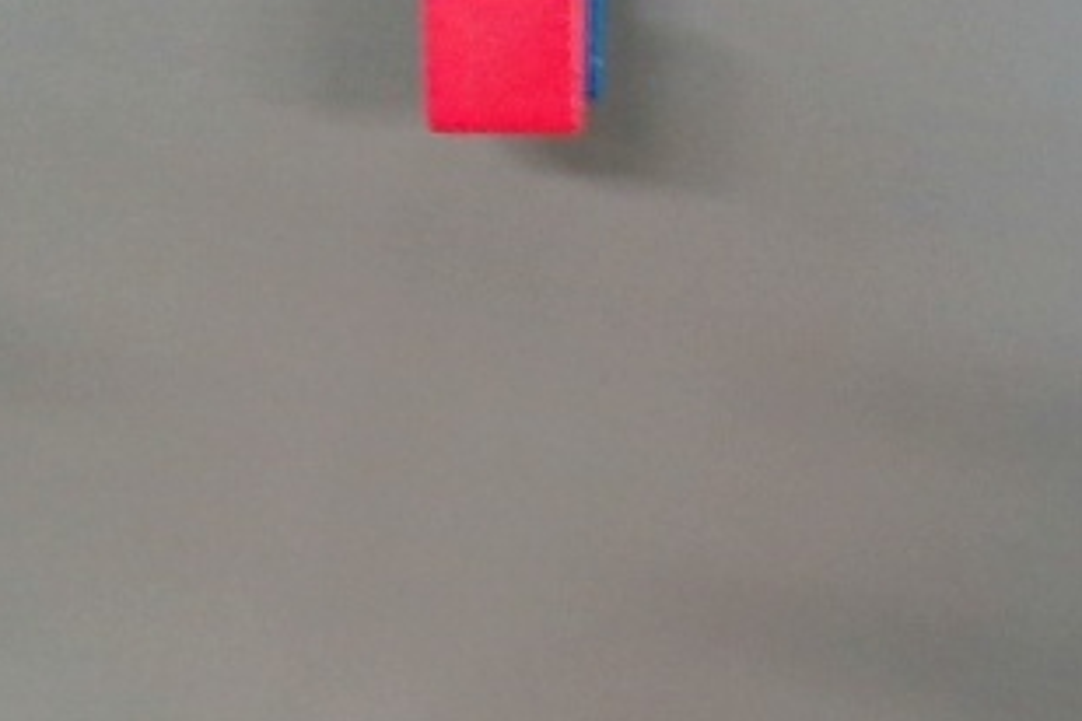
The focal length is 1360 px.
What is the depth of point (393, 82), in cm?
51.6
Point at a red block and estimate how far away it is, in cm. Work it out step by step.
Pixel: (505, 29)
Opposite edges: (425, 50), (586, 50)
Span in the image = 586 − 425 = 161 px
Actual span ≈ 5.1 cm
Depth = focal length × actual span / span in the image = 1360 × 5.1 / 161 = 43.1 cm
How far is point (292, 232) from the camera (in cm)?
53.9
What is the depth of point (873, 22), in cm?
49.4
